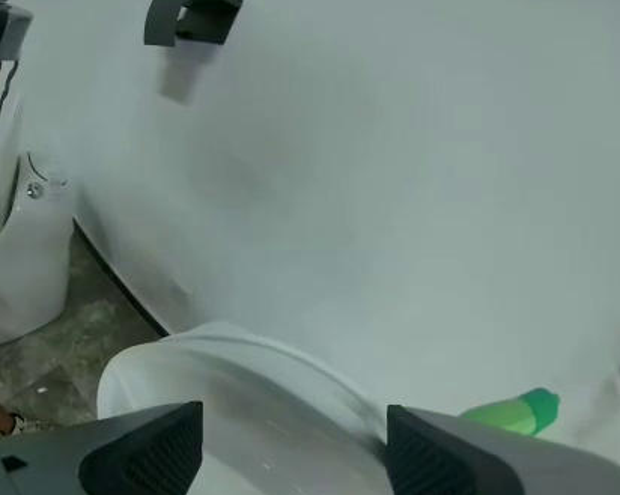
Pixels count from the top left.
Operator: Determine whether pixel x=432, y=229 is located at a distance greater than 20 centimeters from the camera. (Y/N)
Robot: Y
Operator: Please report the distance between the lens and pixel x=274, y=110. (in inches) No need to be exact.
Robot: 15 inches from the camera.
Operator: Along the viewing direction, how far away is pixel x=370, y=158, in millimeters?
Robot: The depth is 343 millimeters.
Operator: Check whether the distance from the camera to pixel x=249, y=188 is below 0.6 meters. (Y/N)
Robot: Y
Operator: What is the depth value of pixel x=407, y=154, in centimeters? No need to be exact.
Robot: The depth is 32 centimeters.
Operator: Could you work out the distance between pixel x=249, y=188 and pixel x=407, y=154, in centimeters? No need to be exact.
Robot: Estimated: 29 centimeters.
